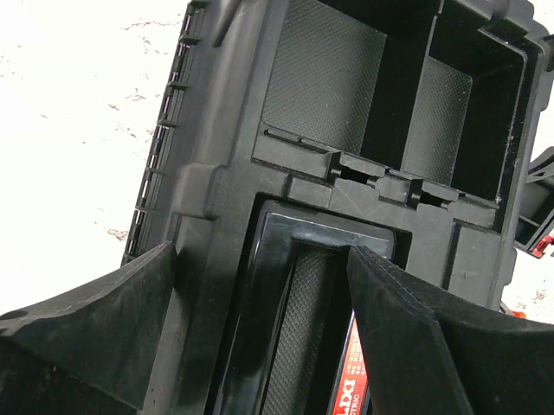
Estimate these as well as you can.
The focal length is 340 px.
estimated depth of the surface at (295,65) ... 20.5 centimeters
nearer the camera, the surface at (364,273) or the surface at (498,226) ... the surface at (364,273)
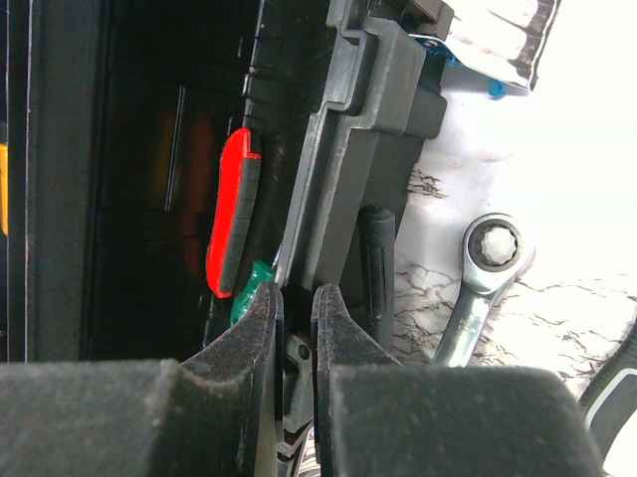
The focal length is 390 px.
estimated depth of the surface at (200,248) ... 28.7 centimeters
nearer the camera, the surface at (501,15) or the surface at (436,66) ... the surface at (501,15)
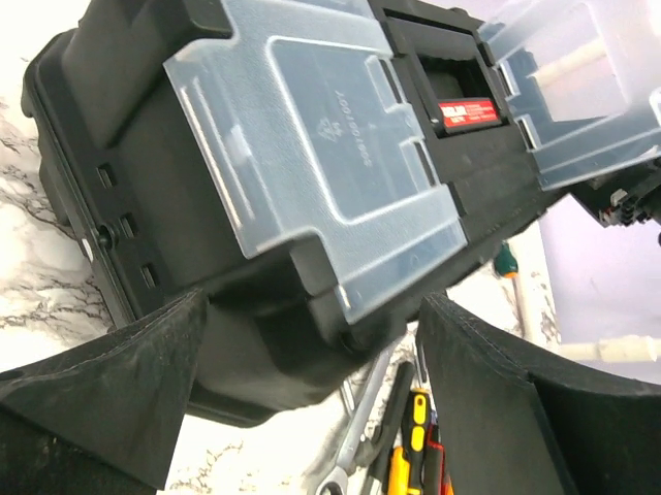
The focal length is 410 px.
estimated depth of the surface at (314,413) ... 36.6 centimeters
nearer the camera, the surface at (404,98) or the surface at (303,344) ... the surface at (303,344)
